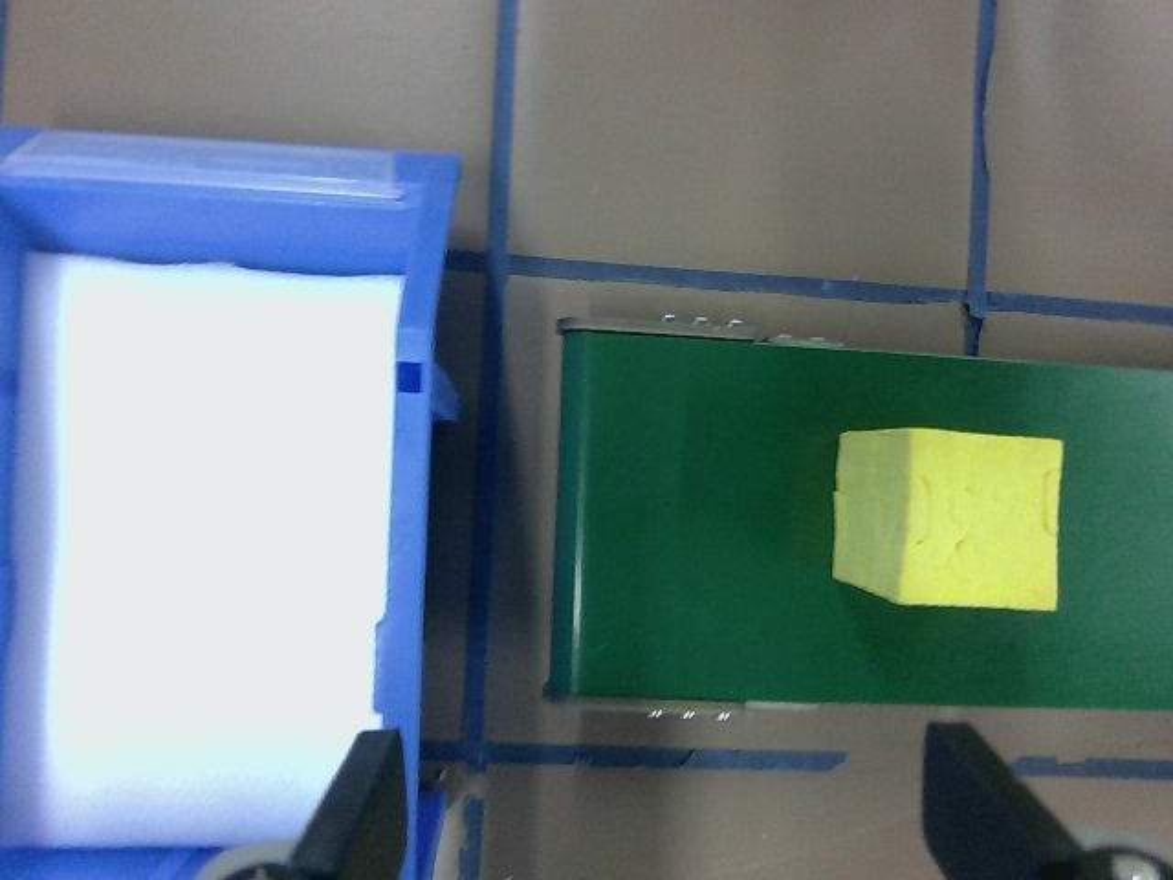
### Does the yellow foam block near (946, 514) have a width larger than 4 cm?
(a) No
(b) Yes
b

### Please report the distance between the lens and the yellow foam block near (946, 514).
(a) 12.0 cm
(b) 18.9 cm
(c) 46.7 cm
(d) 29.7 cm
d

